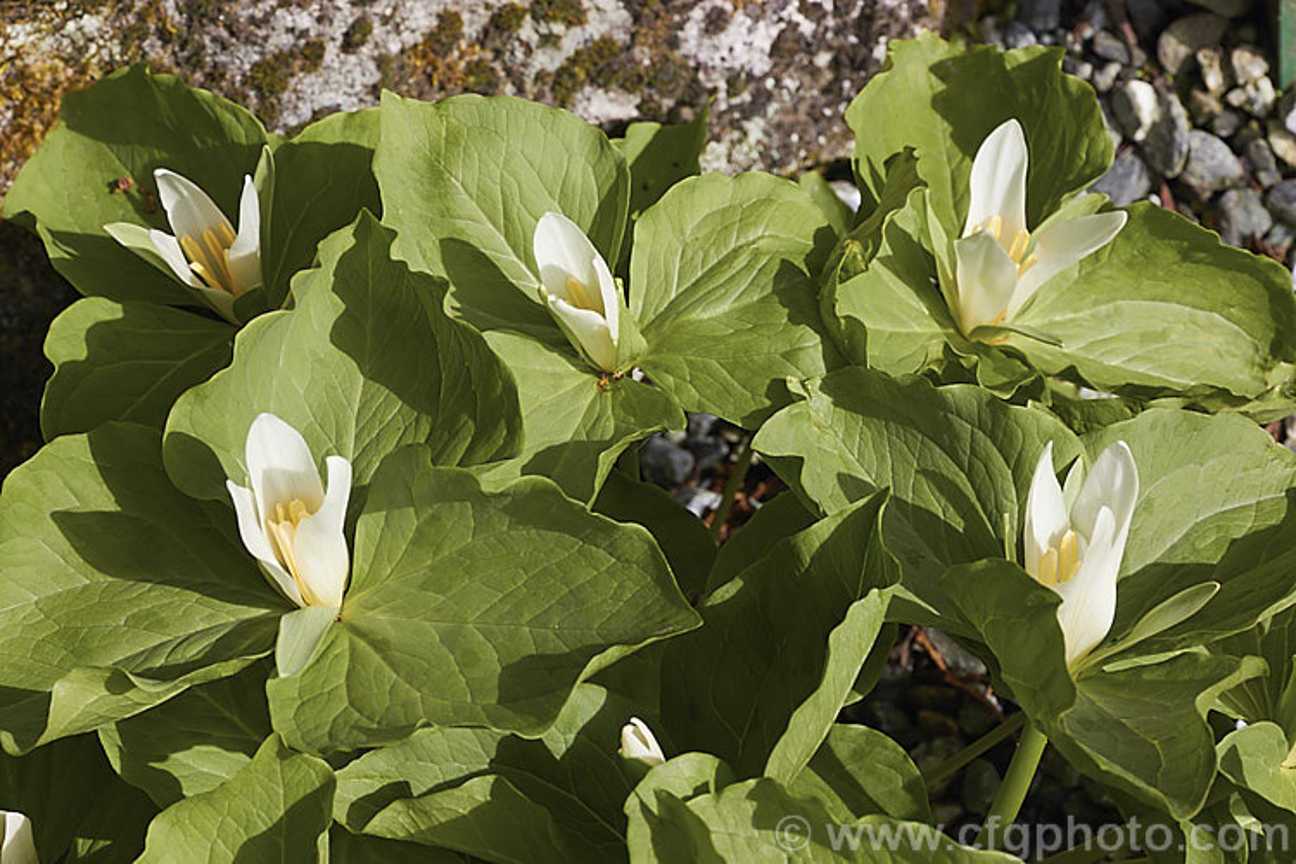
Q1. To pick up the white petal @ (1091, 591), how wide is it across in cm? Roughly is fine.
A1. roughly 2 centimeters

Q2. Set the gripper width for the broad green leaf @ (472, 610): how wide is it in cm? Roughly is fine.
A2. roughly 9 centimeters

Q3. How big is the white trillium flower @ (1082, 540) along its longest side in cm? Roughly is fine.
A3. roughly 7 centimeters

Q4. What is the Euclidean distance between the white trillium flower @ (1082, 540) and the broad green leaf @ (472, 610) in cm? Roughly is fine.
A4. roughly 19 centimeters

